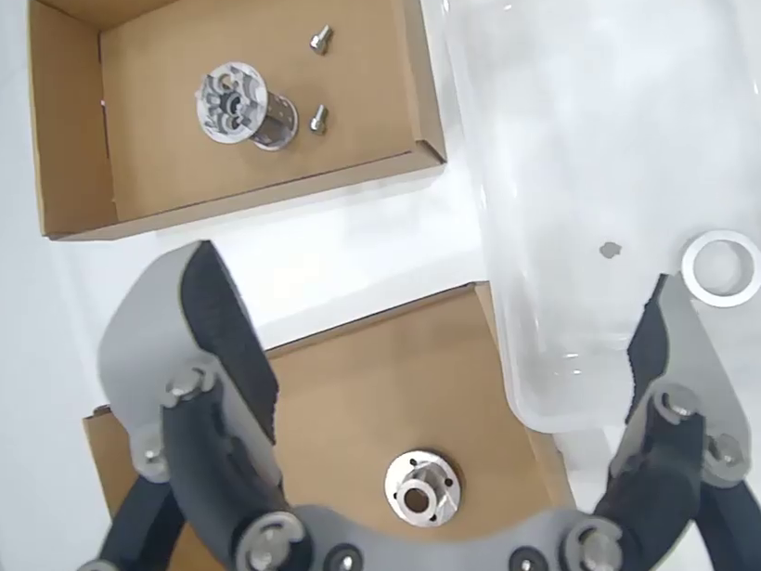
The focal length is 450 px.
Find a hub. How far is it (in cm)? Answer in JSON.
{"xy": [424, 487], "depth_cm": 31.1}
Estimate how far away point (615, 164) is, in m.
0.30
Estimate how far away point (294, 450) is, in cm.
34.8
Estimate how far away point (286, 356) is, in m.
0.35
